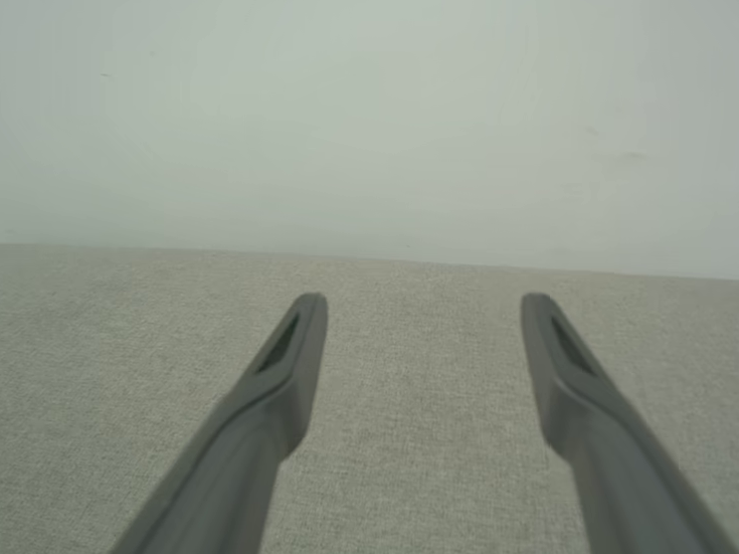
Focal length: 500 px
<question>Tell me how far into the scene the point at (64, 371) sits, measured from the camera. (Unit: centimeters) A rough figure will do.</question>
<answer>Looks like 36 centimeters.</answer>
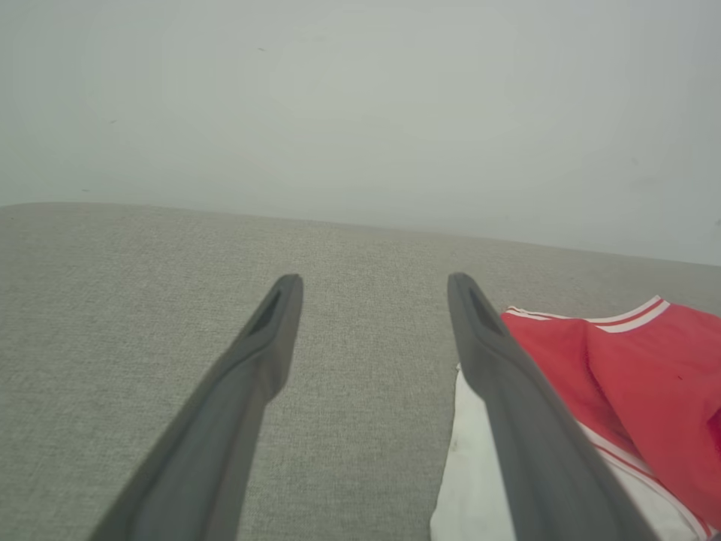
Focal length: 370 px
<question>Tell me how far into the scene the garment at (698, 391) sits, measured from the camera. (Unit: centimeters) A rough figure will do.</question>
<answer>Looks like 20 centimeters.</answer>
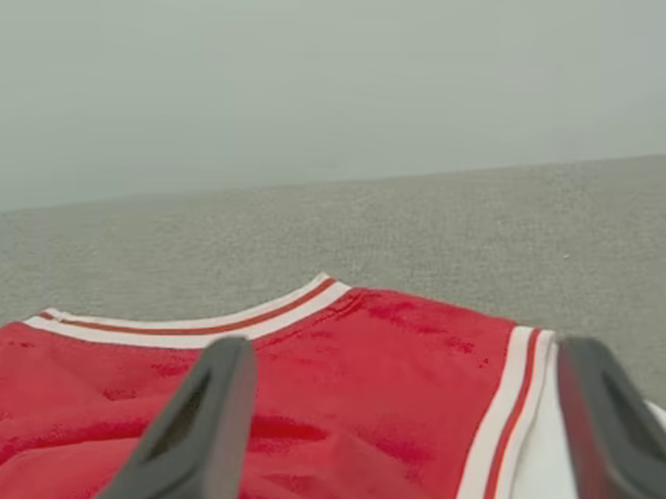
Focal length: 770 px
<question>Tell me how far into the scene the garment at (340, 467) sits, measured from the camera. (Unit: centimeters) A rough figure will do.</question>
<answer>Looks like 21 centimeters.</answer>
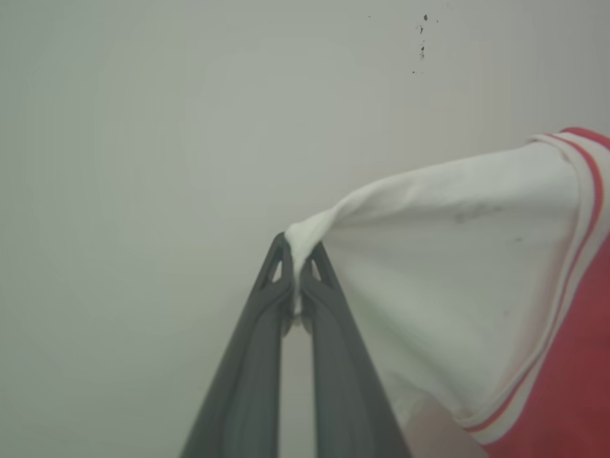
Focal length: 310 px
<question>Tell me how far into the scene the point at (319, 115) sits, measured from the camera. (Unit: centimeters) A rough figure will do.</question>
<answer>Looks like 37 centimeters.</answer>
